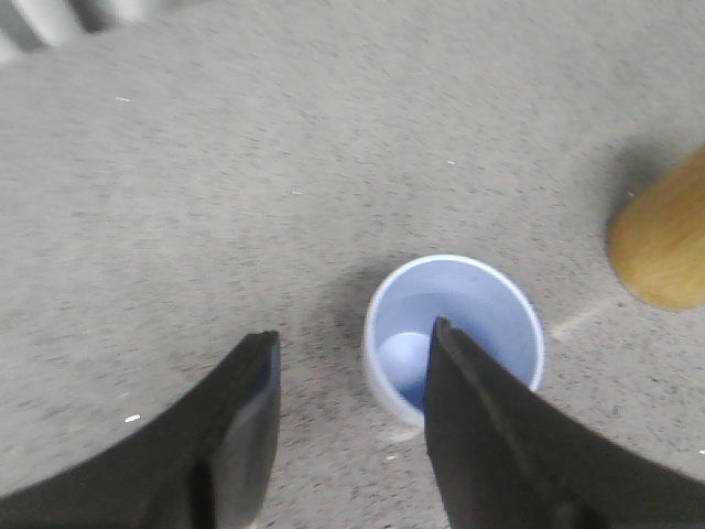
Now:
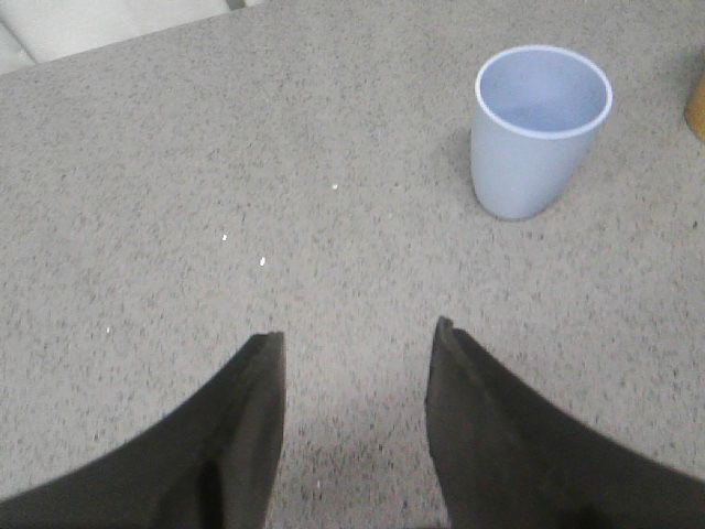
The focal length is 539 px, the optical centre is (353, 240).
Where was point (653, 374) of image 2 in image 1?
out of view
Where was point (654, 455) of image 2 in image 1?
out of view
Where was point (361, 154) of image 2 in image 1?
[222, 308]
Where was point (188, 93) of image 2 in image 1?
out of view
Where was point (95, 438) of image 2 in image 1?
out of view
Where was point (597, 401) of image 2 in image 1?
out of view
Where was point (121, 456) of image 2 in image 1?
on the gripper
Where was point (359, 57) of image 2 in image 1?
[219, 145]
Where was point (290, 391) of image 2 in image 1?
out of view
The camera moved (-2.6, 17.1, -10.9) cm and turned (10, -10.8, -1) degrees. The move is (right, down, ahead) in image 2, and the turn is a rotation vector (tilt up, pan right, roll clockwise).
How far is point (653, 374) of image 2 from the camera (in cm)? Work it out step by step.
Match in image 1: out of view, so can't triangulate
Depth ≈ 33.3 cm
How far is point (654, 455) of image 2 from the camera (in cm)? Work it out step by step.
Match in image 1: out of view, so can't triangulate
Depth ≈ 30.9 cm
